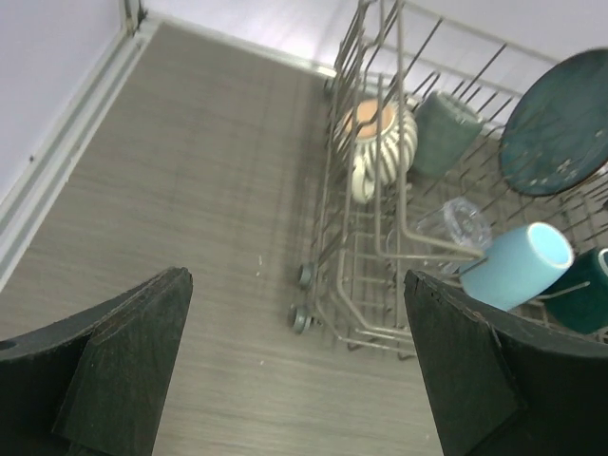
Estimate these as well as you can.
* **lens-to-spot at x=465, y=420 distance:** 94 mm
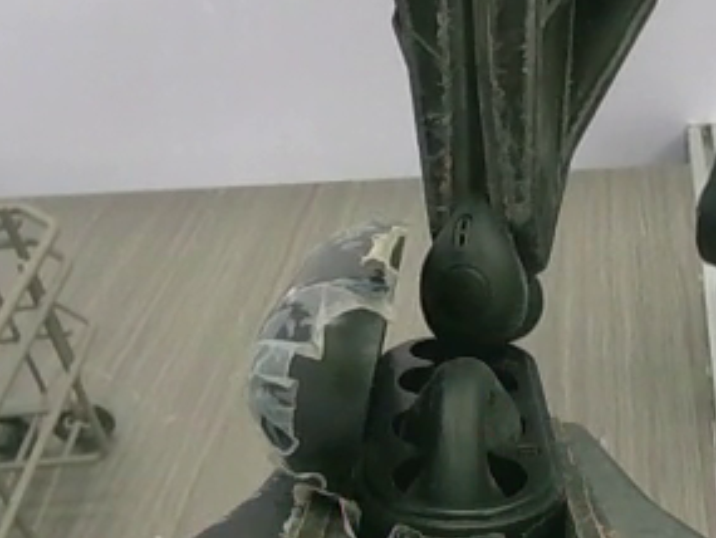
* **lens-to-spot at x=177, y=11 distance:** 805 mm
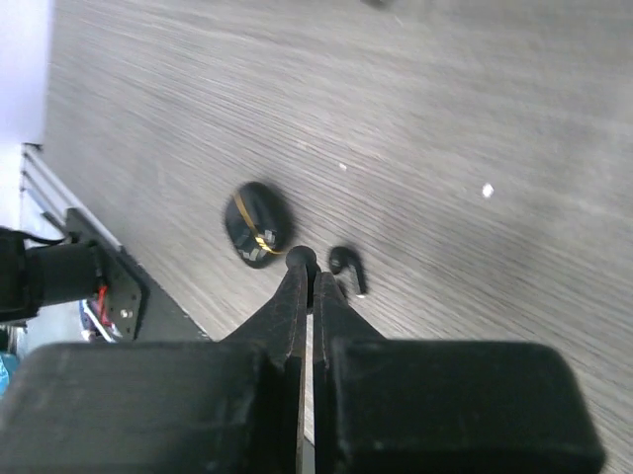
* **lens-to-spot at x=301, y=94 distance:** 234 mm
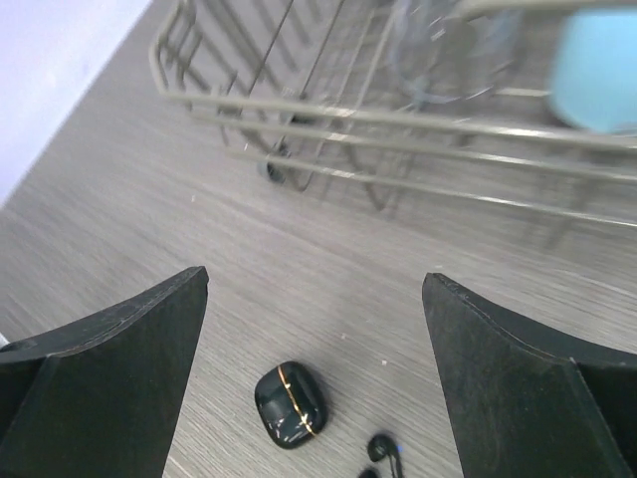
* **lens-to-spot at x=239, y=380 distance:** 296 mm
